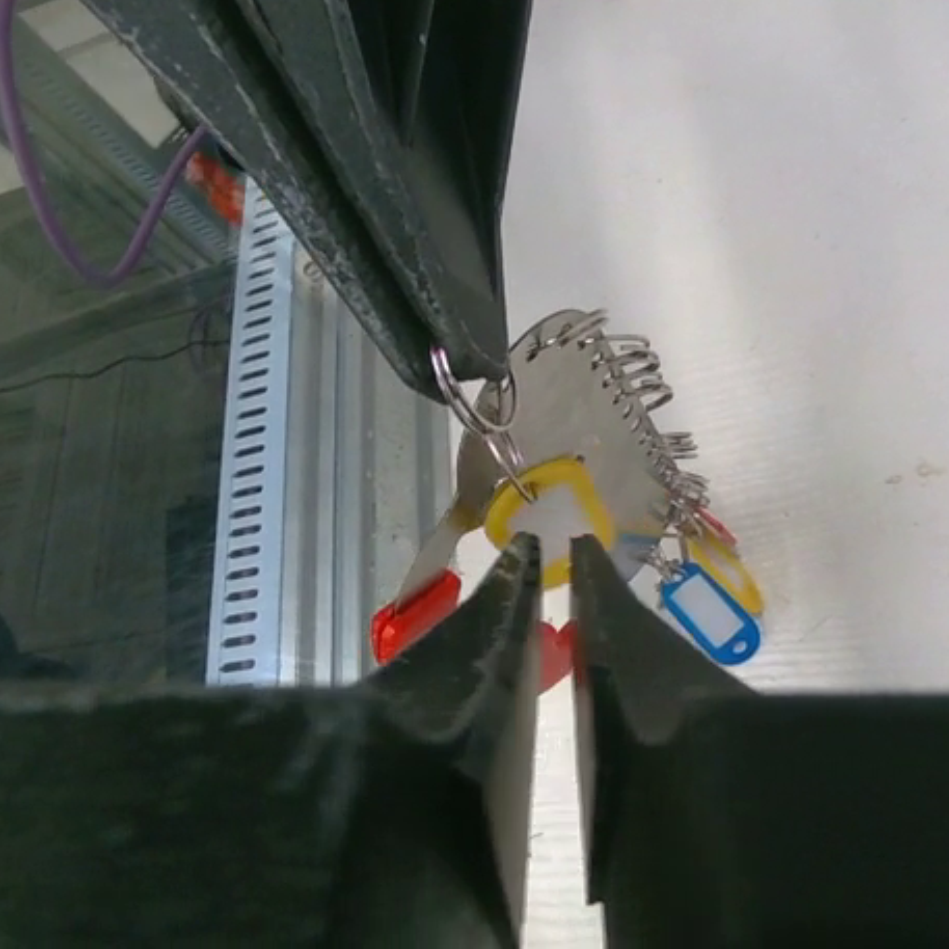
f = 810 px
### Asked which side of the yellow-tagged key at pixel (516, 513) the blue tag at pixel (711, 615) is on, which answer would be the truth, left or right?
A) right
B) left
A

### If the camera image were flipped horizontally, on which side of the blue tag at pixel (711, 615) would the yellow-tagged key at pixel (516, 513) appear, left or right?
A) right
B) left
A

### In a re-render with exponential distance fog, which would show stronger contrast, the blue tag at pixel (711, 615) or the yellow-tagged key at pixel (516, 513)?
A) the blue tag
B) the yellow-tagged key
B

